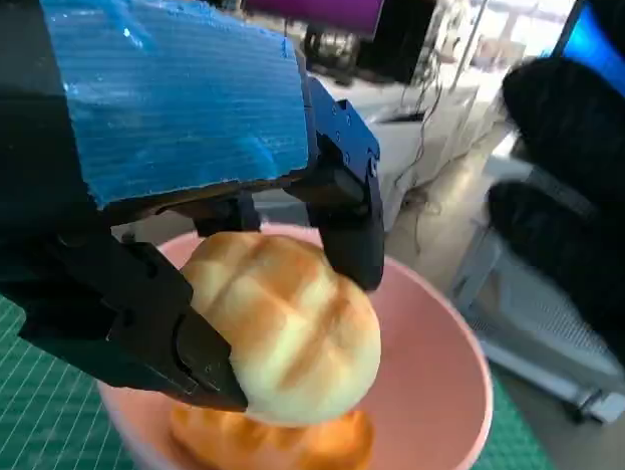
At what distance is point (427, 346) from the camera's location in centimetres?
25.9

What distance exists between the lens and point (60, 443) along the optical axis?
216 millimetres

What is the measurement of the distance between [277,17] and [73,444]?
1.611m

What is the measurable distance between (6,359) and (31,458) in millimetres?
78

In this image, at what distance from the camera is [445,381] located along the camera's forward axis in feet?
0.770

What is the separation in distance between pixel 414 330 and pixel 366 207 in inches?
6.58

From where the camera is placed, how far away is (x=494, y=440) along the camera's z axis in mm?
284

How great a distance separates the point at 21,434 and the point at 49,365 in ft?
0.160

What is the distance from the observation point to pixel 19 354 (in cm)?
25.7

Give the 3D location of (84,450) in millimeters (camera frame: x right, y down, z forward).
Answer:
(-127, 120, 215)

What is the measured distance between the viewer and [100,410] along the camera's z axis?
0.238 m

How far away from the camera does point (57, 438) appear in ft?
0.713

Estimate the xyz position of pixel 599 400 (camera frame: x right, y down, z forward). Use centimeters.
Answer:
(90.2, 51.9, 122.7)

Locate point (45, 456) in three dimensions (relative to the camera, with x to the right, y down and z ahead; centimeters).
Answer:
(-14.3, 11.9, 20.8)

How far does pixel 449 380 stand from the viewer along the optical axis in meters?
0.233

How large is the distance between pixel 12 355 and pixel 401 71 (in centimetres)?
172.9

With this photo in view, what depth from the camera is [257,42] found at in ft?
0.235

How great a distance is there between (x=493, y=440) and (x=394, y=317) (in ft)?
0.377
